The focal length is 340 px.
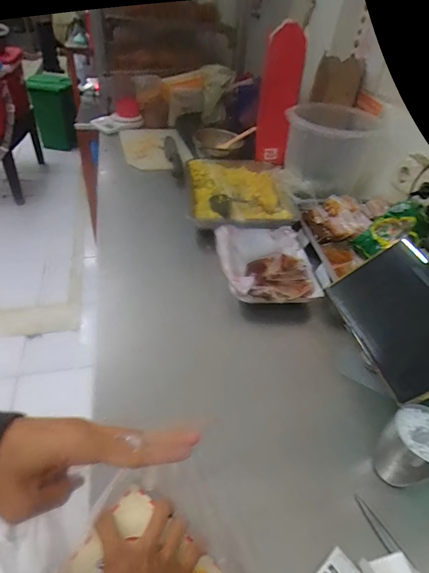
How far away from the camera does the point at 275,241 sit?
84.4 centimetres

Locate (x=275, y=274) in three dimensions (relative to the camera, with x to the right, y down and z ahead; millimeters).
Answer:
(130, -26, 729)

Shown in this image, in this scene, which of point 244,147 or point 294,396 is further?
point 244,147

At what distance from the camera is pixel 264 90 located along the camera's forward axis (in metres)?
1.041

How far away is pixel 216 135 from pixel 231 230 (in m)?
0.581

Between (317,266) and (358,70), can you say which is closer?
(317,266)

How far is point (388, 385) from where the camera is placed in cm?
57.5

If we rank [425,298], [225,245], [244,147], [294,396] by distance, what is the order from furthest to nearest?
[244,147]
[225,245]
[294,396]
[425,298]

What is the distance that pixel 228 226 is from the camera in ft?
2.736

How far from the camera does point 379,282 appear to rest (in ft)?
2.013

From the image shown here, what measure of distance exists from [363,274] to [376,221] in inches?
10.50

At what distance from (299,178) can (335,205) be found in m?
0.126

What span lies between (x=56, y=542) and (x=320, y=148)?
3.272 feet

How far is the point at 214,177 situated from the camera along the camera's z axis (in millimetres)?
1087

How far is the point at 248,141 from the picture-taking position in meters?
1.198

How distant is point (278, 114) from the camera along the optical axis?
1078mm

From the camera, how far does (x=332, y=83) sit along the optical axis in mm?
1061

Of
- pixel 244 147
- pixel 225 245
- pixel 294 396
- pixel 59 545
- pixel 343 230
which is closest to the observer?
pixel 59 545

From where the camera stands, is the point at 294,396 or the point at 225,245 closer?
the point at 294,396

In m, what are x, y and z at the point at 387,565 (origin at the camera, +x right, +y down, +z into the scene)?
(0.198, 0.319, 0.391)

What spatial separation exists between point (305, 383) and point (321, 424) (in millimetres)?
74

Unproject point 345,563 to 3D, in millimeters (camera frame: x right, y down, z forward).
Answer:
(149, 315, 388)

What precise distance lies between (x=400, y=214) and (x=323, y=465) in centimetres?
59.7
